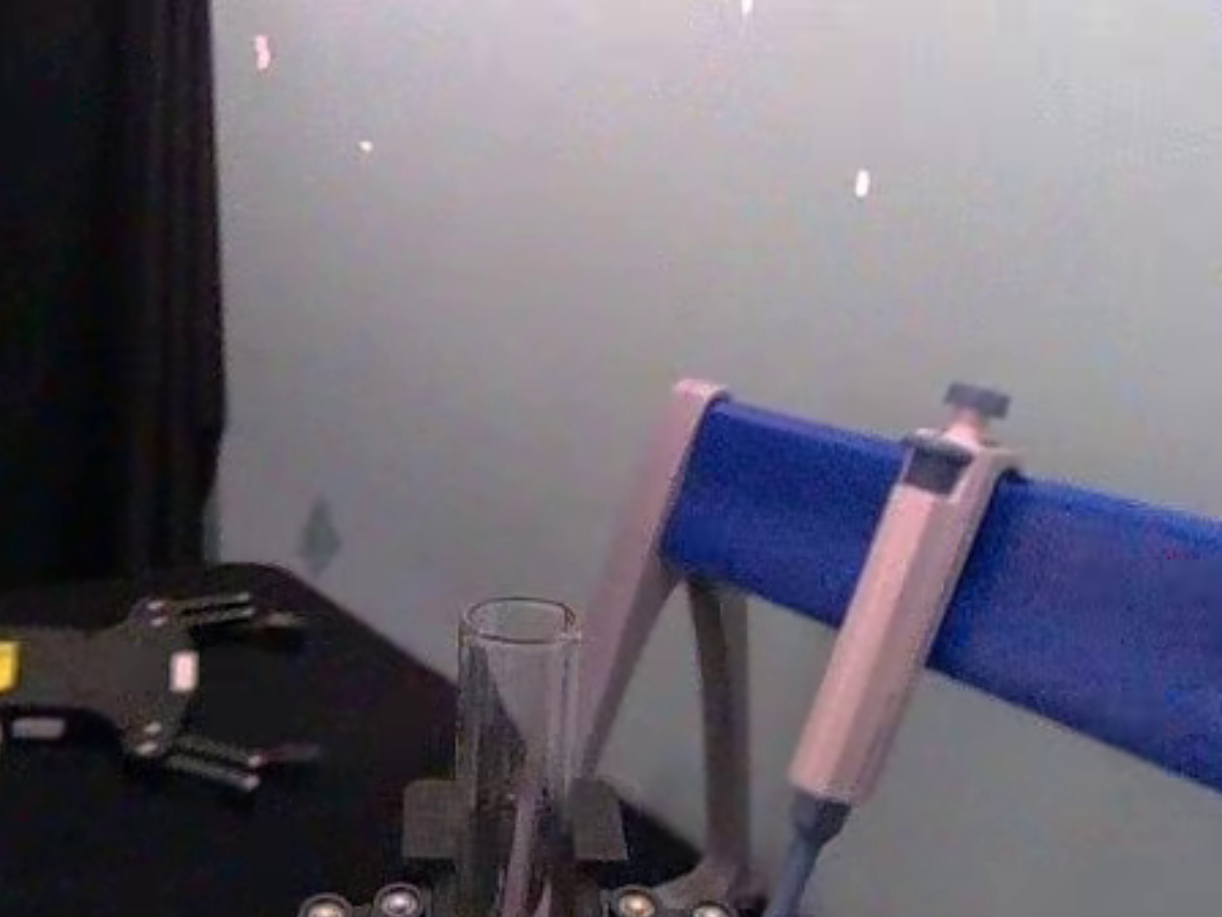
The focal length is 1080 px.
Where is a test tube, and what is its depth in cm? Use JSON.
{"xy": [516, 732], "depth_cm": 13.9}
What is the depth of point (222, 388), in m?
1.07
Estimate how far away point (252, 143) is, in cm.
97.9
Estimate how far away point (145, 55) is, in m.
1.00
